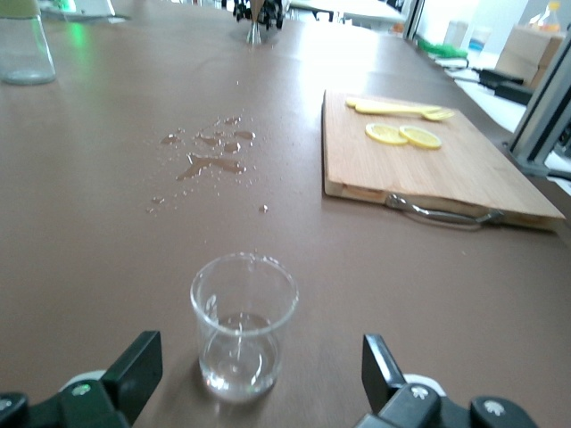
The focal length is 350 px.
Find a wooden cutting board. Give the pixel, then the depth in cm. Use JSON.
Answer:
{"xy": [446, 177], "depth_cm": 37.3}

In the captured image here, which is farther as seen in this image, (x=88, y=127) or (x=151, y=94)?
(x=151, y=94)

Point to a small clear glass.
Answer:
(243, 325)

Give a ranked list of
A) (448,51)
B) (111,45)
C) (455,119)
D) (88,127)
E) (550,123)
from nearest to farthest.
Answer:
1. (88,127)
2. (550,123)
3. (455,119)
4. (111,45)
5. (448,51)

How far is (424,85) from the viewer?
79.4cm

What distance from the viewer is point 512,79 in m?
0.896

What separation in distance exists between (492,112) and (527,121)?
0.846 feet

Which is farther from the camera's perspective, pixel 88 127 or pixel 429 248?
pixel 88 127

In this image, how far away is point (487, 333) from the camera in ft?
0.753

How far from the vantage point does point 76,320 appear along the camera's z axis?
0.198m

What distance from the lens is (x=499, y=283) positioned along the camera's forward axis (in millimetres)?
272

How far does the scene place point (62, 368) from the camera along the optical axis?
175 mm

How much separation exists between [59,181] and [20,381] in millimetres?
195

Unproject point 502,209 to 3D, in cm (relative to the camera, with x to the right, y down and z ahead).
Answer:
(20.9, -0.6, 33.4)

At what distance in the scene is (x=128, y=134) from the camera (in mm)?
403

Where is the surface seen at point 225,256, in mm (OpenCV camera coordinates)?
(-46, 30, 257)

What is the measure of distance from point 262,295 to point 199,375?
6.6 cm

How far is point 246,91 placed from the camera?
58.9 cm

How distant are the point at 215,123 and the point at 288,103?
15.3 centimetres
